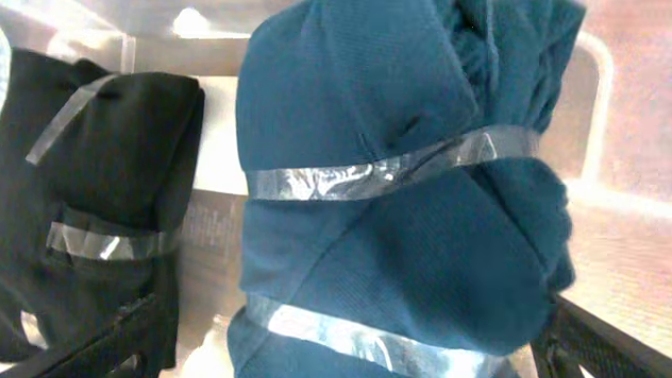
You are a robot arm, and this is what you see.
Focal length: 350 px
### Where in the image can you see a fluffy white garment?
Not in this picture.

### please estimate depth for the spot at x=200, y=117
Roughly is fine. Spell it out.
Twenty centimetres.

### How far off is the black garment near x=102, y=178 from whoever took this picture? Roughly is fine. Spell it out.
Seventeen centimetres.

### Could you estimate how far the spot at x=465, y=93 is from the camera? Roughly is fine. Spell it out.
Ten centimetres.

